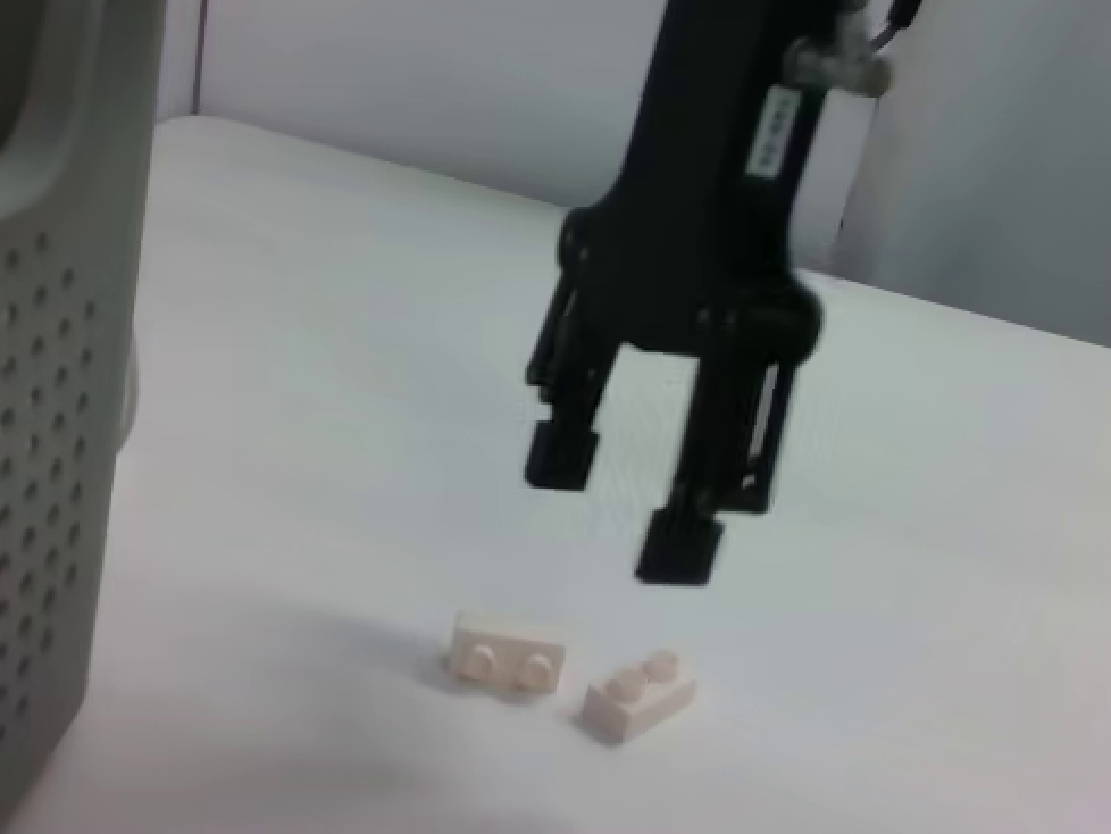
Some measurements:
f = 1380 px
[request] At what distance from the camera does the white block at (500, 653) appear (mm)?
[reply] around 383 millimeters
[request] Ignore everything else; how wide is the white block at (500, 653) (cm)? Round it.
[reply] around 2 centimeters
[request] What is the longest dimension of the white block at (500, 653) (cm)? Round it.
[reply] around 3 centimeters
